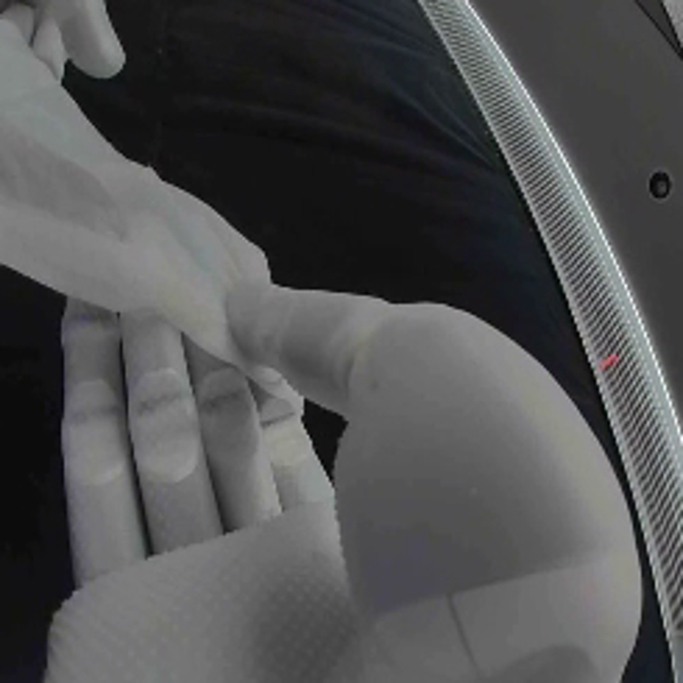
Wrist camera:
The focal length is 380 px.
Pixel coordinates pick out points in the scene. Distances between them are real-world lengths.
point column 542, row 23 / point column 656, row 310 distance: 115.8 centimetres
more distant: point column 310, row 255 or point column 642, row 224: point column 642, row 224
nearest pick (point column 319, row 235, point column 450, row 157): point column 319, row 235
front-most of point column 542, row 23, point column 656, row 310: point column 656, row 310
point column 419, row 168 range from camera: 113.1 centimetres
point column 310, row 255 ↔ point column 450, row 157 distance: 74.5 centimetres
